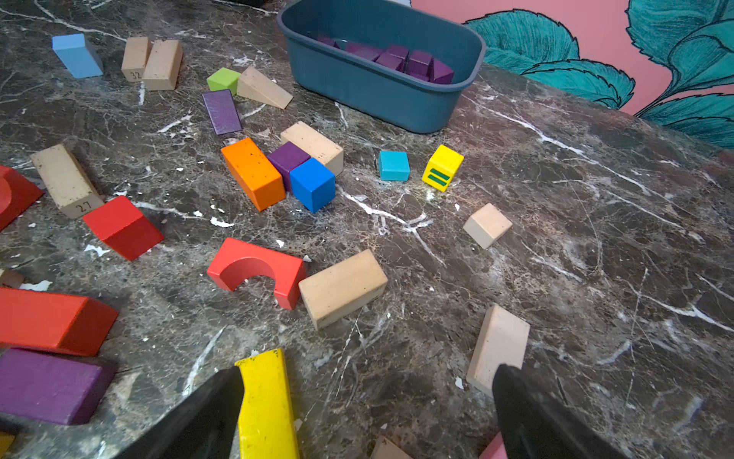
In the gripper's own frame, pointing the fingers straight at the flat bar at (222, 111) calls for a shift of 15.9 cm left and 7.6 cm up.
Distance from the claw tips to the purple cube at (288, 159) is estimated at 20.2 cm.
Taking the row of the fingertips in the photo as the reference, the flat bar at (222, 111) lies above it.
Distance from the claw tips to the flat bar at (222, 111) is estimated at 30.5 cm.
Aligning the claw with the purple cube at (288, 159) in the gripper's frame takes 7.3 cm left and 4.0 cm up.
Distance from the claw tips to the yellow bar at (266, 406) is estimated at 9.8 cm.
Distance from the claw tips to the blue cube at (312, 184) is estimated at 17.0 cm.
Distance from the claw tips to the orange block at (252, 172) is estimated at 19.7 cm.
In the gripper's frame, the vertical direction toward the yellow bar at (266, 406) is down.
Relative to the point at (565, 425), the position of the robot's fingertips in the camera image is higher.
